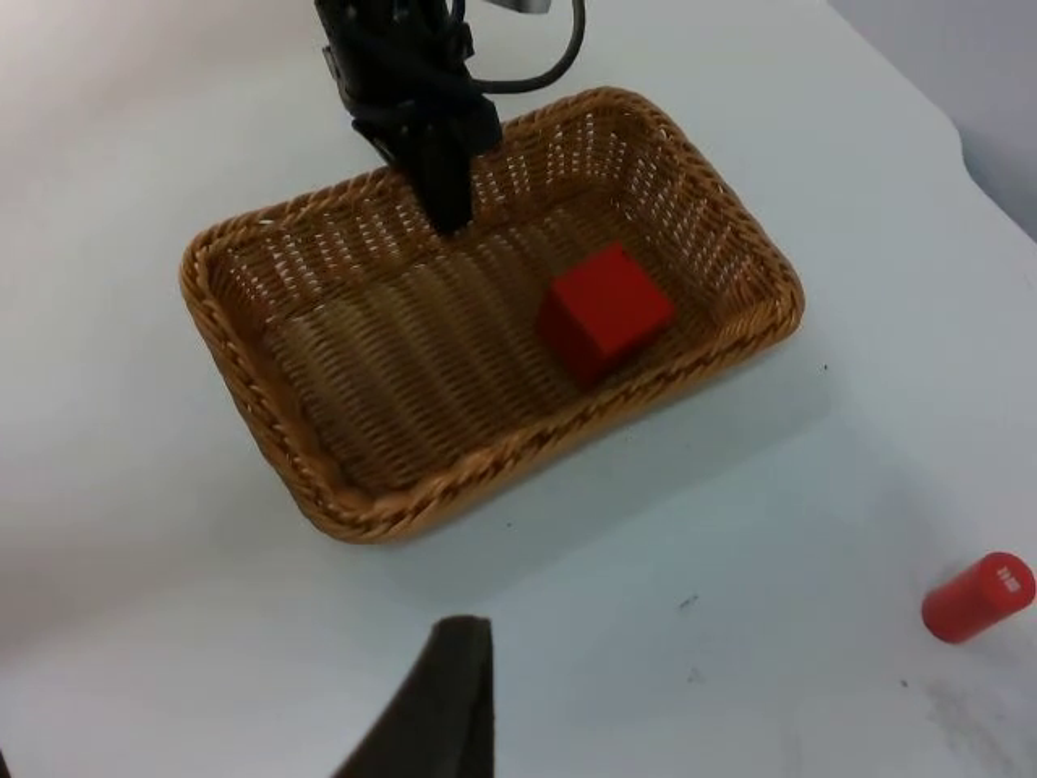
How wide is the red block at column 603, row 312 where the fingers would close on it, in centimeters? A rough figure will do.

7 centimeters

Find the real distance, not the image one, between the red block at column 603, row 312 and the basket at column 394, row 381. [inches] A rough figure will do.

5 inches

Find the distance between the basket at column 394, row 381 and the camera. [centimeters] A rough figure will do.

53 centimeters

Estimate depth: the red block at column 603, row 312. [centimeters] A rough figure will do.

51 centimeters

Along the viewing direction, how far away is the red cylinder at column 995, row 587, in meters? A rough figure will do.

0.46 meters

